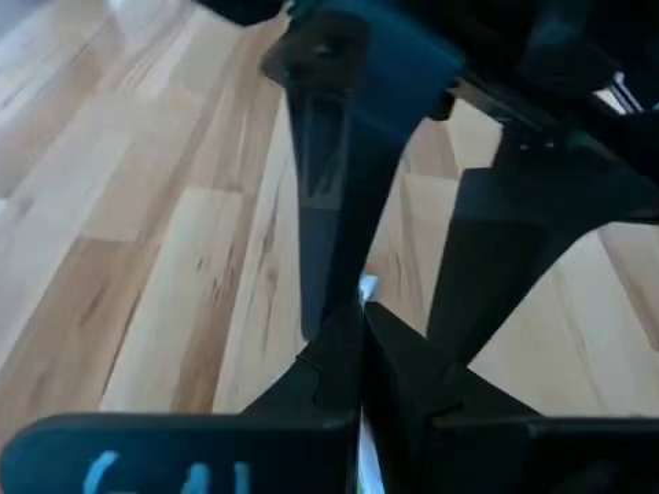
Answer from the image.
Question: depth of the point at (x=187, y=39)
a: 22.7 centimeters
b: 66.3 centimeters
c: 38.8 centimeters
Answer: c

Question: Which is farther away in this picture, the point at (x=519, y=298) or the point at (x=387, y=332)?
a: the point at (x=387, y=332)
b: the point at (x=519, y=298)
Answer: b

Question: Does the camera see the point at (x=444, y=288) at a greater distance than the point at (x=67, y=39)?
a: No
b: Yes
Answer: a

Question: Estimate how far the point at (x=519, y=298) lies from the point at (x=187, y=39) in the physical scene.
a: 37.3 centimeters
b: 70.9 centimeters
Answer: a

